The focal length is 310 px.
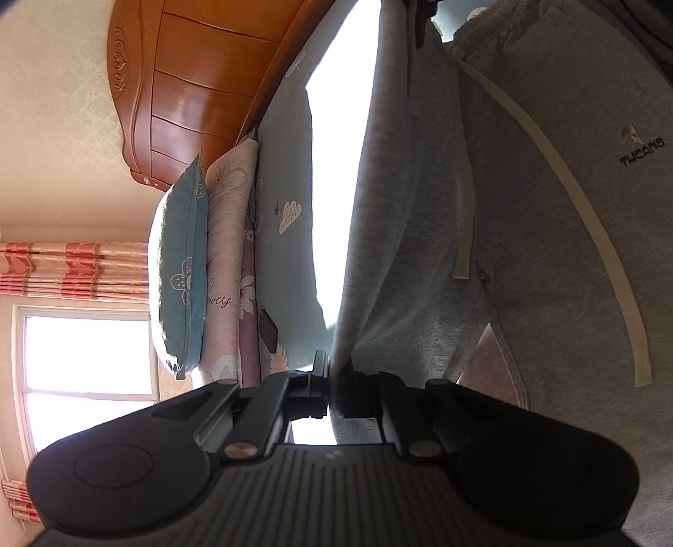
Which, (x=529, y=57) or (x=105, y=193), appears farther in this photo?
(x=105, y=193)

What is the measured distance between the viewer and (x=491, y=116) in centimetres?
24.0

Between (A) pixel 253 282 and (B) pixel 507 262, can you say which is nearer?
(B) pixel 507 262

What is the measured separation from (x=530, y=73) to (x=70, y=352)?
2.911 meters

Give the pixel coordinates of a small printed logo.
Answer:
(642,152)

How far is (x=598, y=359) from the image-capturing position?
0.550ft

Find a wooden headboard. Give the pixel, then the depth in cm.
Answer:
(189, 76), 79.3 cm

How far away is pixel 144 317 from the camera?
7.163 ft

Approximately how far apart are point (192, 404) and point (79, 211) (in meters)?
2.507

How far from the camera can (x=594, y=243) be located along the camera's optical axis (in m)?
0.173

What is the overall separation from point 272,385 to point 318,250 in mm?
497

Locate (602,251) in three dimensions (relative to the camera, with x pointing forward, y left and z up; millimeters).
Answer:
(168, -200, 24)

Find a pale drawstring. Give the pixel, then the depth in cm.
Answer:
(559, 166), 19.5 cm

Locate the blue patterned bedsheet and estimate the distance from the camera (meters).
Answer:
[286,211], 0.744 meters

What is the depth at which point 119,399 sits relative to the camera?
195.1 cm

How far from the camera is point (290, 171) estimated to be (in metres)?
0.732

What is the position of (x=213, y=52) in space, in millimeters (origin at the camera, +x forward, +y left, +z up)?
(705, 360, 699)

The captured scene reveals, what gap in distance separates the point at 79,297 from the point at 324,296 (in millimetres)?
2210

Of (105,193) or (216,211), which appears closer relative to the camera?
(216,211)

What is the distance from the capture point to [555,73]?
17.7 cm

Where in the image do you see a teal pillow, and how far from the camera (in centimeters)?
[181,261], 86.5 centimeters

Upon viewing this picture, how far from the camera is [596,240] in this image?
172mm
